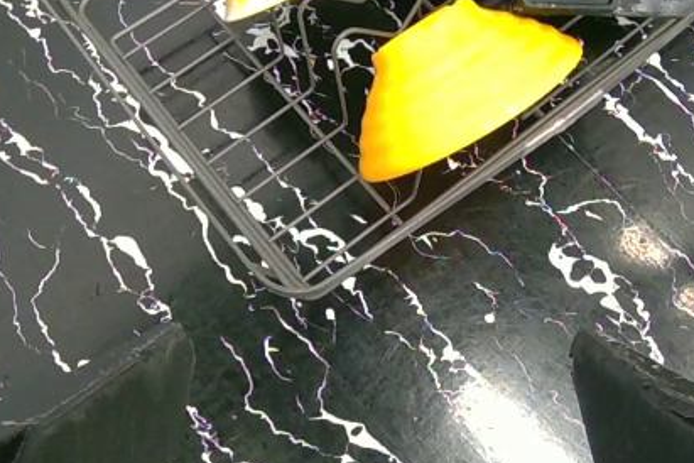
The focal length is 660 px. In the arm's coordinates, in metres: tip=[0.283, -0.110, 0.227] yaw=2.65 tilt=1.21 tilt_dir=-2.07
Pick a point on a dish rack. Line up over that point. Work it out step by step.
Dish rack: pixel (249, 107)
Spot straight below the gripper: (378, 432)
Error right in the image: about -0.084 m
Error up in the image: about 0.195 m
Image right, in the arm's axes = (cos(yaw), sin(yaw)) = (cos(2.65), sin(2.65)) = (-0.882, 0.472)
Image up, in the arm's axes = (-sin(yaw), cos(yaw)) = (-0.472, -0.882)
Move = error right * image right + error up * image up = -0.084 * (-0.882, 0.472) + 0.195 * (-0.472, -0.882) = (-0.018, -0.212) m
Target = tip + move = (0.283, -0.110) + (-0.018, -0.212) = (0.265, -0.322) m
Length of the move = sqrt((-0.018)^2 + (-0.212)^2) = 0.213 m
Lined up before moving (within 0.02 m)? 0.213 >= 0.02, so no
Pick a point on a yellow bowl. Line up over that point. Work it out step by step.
Yellow bowl: pixel (475, 65)
Spot straight below the gripper: (378, 432)
Error right in the image: about 0.039 m
Error up in the image: about 0.149 m
Image right, in the arm's axes = (cos(yaw), sin(yaw)) = (cos(2.65), sin(2.65)) = (-0.882, 0.472)
Image up, in the arm's axes = (-sin(yaw), cos(yaw)) = (-0.472, -0.882)
Move = error right * image right + error up * image up = 0.039 * (-0.882, 0.472) + 0.149 * (-0.472, -0.882) = (-0.105, -0.113) m
Target = tip + move = (0.283, -0.110) + (-0.105, -0.113) = (0.178, -0.223) m
Length of the move = sqrt((-0.105)^2 + (-0.113)^2) = 0.154 m
Lined up before moving (within 0.02 m)? 0.154 >= 0.02, so no
